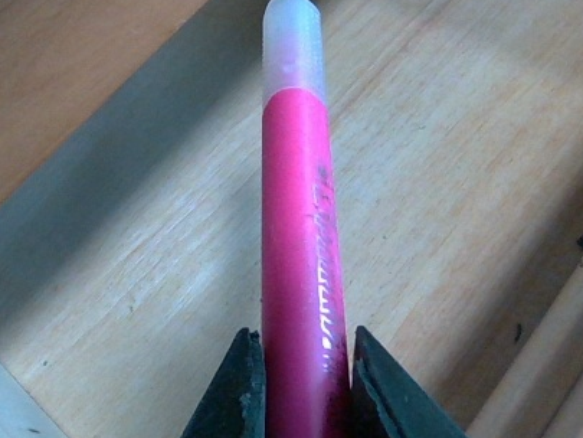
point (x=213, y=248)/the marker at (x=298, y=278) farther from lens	Point (x=213, y=248)
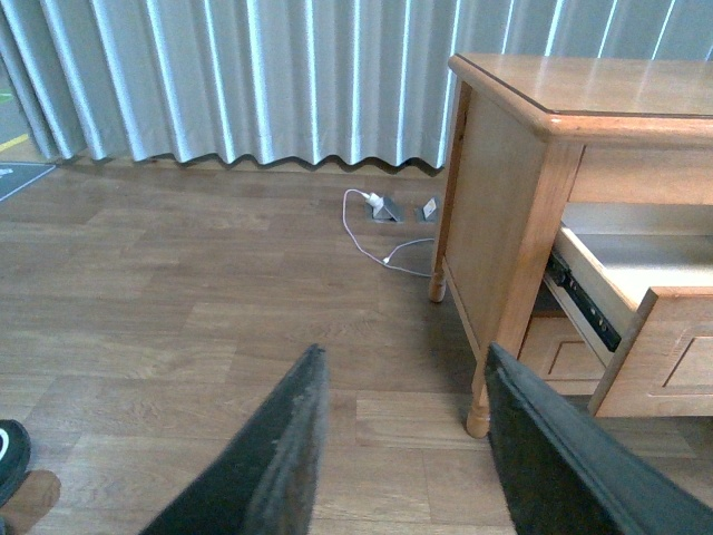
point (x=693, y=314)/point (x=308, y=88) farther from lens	Point (x=308, y=88)
